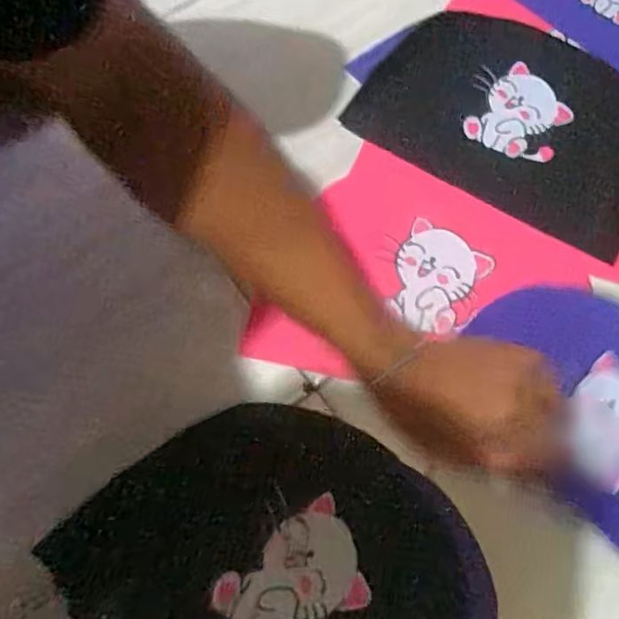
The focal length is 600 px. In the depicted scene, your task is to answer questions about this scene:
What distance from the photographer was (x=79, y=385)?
605mm

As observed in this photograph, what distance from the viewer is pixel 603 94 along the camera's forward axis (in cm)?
52.8

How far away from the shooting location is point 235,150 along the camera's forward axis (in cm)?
35.4

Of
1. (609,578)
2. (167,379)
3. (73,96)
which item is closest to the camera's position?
(73,96)

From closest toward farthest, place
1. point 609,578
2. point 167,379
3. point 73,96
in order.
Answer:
point 73,96 → point 609,578 → point 167,379

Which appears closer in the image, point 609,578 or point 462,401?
point 462,401

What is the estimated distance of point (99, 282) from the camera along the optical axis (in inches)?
23.44

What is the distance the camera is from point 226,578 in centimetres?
46.9

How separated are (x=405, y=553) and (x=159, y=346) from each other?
0.951 feet

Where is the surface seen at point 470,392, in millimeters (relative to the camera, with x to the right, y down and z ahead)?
(104, 51, 370)

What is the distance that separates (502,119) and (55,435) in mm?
493

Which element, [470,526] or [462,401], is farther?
[470,526]

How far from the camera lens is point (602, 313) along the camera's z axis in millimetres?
483

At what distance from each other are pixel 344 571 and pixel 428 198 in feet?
1.02

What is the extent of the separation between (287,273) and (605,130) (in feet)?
1.18

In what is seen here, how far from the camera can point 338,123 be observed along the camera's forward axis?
0.56 m

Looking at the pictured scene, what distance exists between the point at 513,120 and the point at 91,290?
419mm

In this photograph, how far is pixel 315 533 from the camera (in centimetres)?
47.7

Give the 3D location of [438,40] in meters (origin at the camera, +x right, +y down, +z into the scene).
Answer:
(0.134, -0.277, 0.582)

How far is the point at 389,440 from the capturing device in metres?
0.49

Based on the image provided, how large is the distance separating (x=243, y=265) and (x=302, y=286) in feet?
0.12

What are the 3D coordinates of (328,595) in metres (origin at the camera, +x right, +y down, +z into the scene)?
(0.022, 0.203, 0.463)
